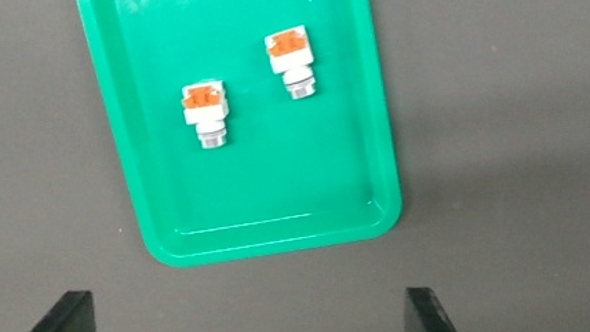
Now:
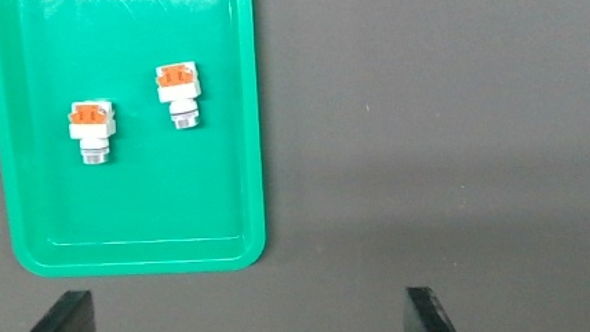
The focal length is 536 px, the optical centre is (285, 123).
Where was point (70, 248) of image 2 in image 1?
[200, 235]
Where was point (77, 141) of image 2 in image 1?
[194, 126]
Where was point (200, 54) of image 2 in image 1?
[308, 17]
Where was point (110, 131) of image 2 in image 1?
[225, 111]
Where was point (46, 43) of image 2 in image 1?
[146, 30]
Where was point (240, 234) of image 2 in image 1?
[372, 200]
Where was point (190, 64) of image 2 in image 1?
[300, 28]
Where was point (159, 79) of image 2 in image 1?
[270, 49]
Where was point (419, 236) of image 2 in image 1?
[566, 178]
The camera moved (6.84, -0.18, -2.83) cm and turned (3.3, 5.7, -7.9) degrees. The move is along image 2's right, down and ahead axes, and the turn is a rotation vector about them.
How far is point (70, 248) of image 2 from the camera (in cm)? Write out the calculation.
In image 1: (200, 235)
Lens distortion: small
With the camera's turn undone = (200, 235) rotated by (-3.3, -5.7, 7.9) degrees = (125, 253)
Parallax in x = 125 - 70 = 55 px
Pixels from centre = 125 - 285 = -160 px
Depth = (focal length * move right - pixels from centre * move ahead) / parallax = (536 * 6.84 - (-160) * (-2.83)) / 55 = (3666.24 - 452.8) / 55 = 3213.44 / 55 = 58.4 cm
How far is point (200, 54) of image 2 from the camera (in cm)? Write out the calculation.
In image 1: (308, 17)
Lens distortion: small
With the camera's turn undone = (308, 17) rotated by (-3.3, -5.7, 7.9) degrees = (267, 49)
Parallax in x = 267 - 200 = 67 px
Pixels from centre = 267 - 285 = -18 px
Depth = (focal length * move right - pixels from centre * move ahead) / parallax = (536 * 6.84 - (-18) * (-2.83)) / 67 = (3666.24 - 50.94) / 67 = 3615.3 / 67 = 54.0 cm
